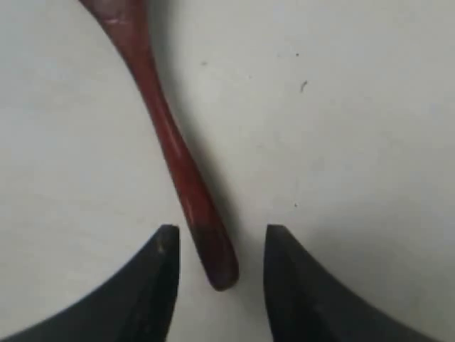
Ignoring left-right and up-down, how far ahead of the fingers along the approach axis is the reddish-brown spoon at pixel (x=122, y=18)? about 21 millimeters
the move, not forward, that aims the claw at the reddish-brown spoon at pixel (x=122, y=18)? left by 33 millimeters, up by 74 millimeters
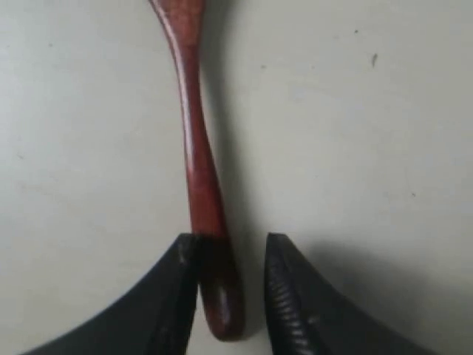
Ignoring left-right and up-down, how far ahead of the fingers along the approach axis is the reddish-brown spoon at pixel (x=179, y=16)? about 36 millimeters
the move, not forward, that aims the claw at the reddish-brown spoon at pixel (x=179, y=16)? left by 18 millimeters, up by 75 millimeters
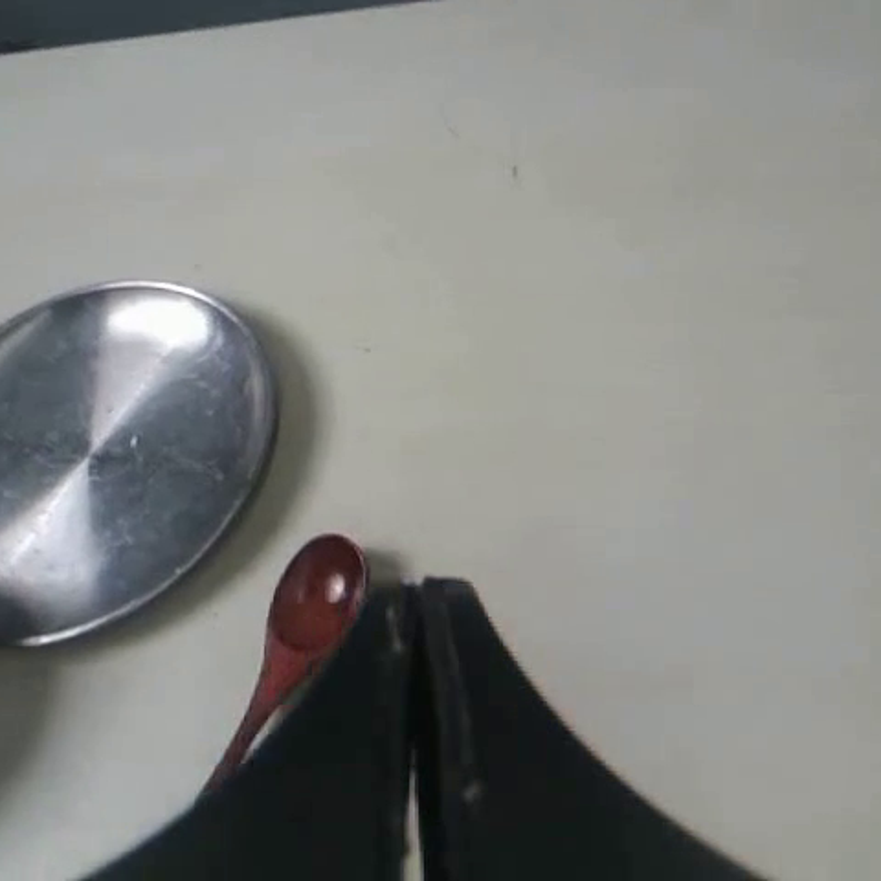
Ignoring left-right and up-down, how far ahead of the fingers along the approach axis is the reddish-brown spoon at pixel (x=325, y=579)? about 219 millimeters
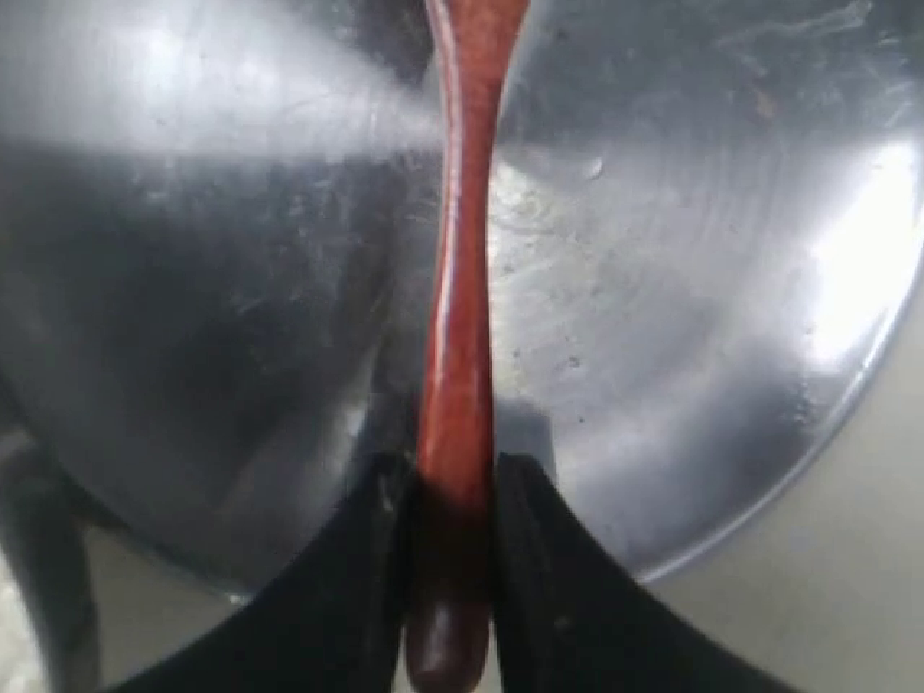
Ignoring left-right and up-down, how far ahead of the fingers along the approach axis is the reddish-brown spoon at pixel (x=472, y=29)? about 18 millimeters
